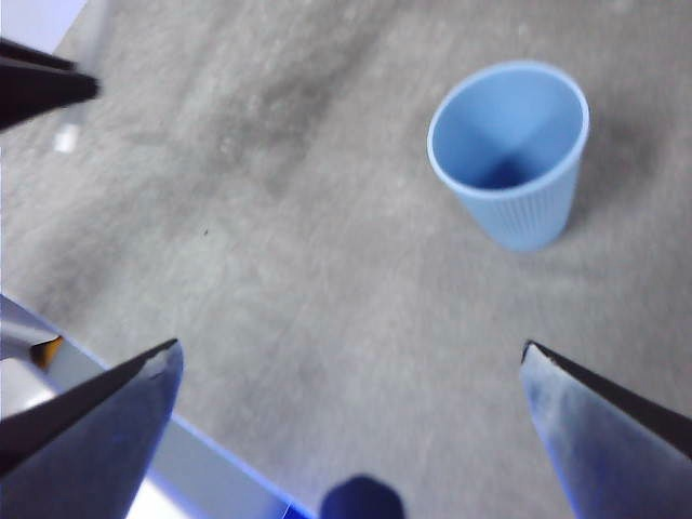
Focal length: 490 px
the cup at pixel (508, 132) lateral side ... right
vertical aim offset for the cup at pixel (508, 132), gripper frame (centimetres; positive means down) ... -3.4
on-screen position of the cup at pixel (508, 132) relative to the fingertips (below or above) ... above
